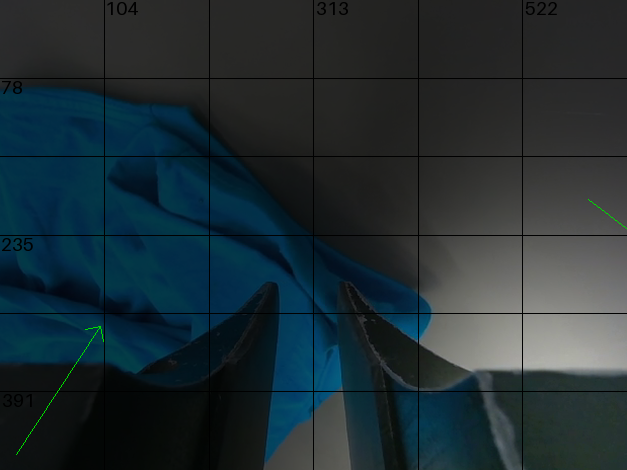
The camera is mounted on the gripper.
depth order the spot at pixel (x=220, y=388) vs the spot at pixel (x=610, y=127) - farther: the spot at pixel (x=610, y=127)
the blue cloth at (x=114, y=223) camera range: 223 mm
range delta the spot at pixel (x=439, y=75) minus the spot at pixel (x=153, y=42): -38 mm
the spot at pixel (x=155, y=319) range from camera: 249 mm
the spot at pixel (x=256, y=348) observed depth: 90 mm
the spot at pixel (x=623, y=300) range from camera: 145 mm
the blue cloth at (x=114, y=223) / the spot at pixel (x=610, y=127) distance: 230 mm
